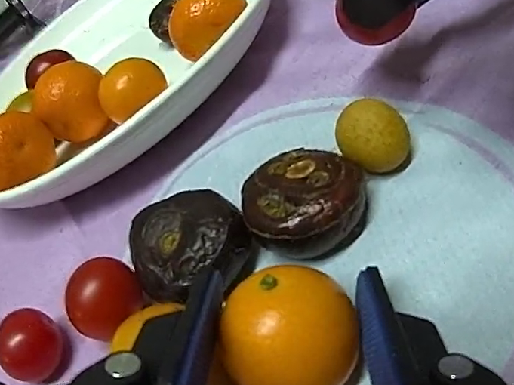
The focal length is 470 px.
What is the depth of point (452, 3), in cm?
21.2
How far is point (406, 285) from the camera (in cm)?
13.2
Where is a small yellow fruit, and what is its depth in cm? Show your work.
Pixel: (372, 136)
Endpoints: (340, 113), (409, 159)
Apparent span = √((409 − 340)² + (159 − 113)²) = 83 px
True span ≈ 2.9 cm
Distance = focal length × true span / apparent span = 470 × 2.9 / 83 = 16.4 cm
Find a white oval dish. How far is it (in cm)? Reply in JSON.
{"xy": [136, 149], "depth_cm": 19.7}
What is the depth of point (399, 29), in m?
0.159
